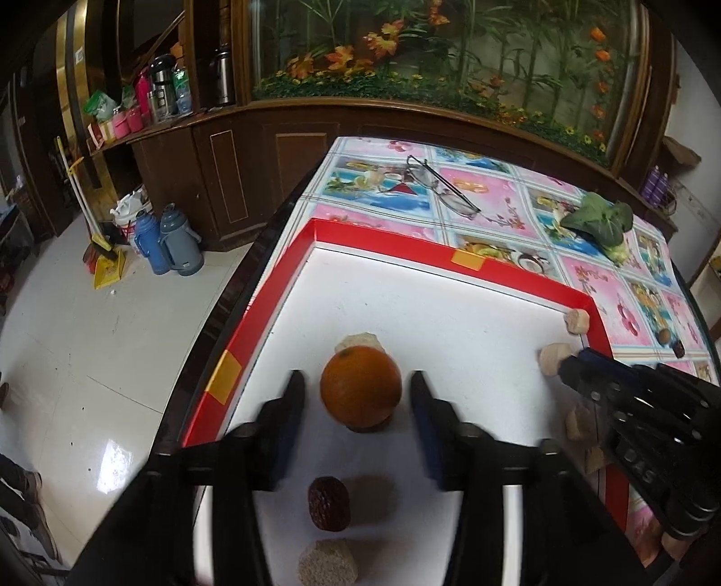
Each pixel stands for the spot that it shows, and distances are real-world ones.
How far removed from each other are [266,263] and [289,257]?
0.157 feet

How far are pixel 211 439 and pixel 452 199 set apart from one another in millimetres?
326

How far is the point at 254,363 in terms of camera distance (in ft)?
0.48

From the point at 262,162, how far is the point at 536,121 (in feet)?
3.91

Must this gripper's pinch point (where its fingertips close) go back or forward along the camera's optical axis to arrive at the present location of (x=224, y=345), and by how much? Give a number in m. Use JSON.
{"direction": "forward", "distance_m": 0.031}

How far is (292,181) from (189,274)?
661 millimetres

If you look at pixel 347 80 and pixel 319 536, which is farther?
pixel 347 80

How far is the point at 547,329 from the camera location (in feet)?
0.59

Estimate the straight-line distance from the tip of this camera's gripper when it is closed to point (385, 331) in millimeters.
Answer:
45

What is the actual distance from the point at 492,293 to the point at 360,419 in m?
0.15

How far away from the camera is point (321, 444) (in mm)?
123

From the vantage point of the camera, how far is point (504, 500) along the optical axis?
46 millimetres

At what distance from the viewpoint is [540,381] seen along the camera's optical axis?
0.497 feet

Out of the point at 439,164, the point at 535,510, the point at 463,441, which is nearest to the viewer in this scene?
the point at 535,510

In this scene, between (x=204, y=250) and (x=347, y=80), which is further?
(x=204, y=250)

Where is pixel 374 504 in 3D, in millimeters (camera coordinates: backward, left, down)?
(-105, -8, 92)

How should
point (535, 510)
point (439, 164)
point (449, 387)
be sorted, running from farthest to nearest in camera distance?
point (439, 164)
point (449, 387)
point (535, 510)

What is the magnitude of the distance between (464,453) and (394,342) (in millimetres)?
97

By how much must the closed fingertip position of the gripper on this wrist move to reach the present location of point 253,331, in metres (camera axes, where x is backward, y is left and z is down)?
(-0.013, 0.056, -0.021)

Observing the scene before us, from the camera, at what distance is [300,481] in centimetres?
11.0

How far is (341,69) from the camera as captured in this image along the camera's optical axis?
0.76 meters

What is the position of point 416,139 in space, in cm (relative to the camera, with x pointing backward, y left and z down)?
(-91.7, -22.8, -63.8)

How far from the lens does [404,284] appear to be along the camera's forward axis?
0.20m

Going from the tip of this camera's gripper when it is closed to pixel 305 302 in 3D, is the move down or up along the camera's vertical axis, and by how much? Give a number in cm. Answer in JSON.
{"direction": "up", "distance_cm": 3.7}

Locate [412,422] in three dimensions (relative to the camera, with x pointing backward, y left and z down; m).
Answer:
(-0.133, -0.029, 0.060)

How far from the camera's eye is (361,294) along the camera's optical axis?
0.608 ft
